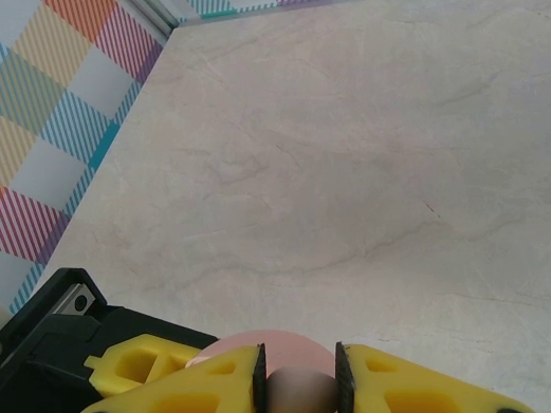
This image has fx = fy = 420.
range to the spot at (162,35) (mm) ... 767
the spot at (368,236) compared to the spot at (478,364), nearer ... spot at (478,364)
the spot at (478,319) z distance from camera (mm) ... 290
